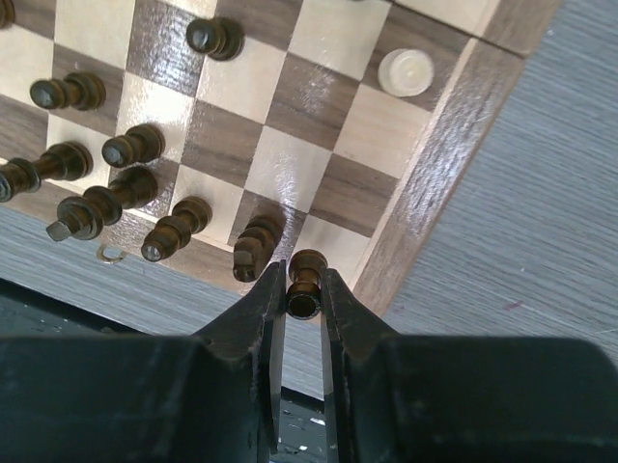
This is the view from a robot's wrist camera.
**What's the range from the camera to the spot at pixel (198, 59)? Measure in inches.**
5.9 in

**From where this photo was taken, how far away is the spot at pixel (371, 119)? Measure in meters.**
0.151 m

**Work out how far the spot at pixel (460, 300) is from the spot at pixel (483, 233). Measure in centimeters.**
4.0 cm

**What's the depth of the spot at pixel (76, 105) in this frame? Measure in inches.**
5.8 in

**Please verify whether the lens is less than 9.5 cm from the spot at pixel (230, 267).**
No

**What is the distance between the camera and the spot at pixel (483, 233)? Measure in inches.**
7.5 in

